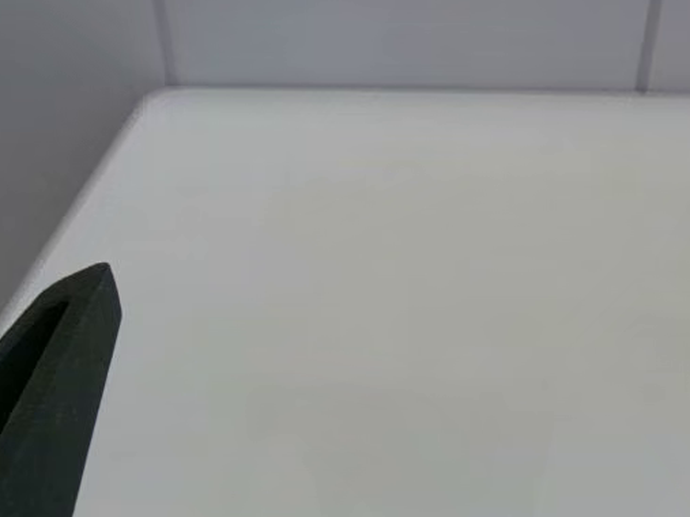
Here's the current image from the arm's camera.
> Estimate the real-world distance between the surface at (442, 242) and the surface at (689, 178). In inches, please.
7.6 inches.
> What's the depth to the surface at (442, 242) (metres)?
0.538 metres.
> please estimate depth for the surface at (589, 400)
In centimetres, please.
42.3 centimetres.
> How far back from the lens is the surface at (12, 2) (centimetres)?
70.7 centimetres.
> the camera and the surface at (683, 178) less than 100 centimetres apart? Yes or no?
Yes.
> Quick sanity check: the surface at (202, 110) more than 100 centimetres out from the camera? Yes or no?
No.
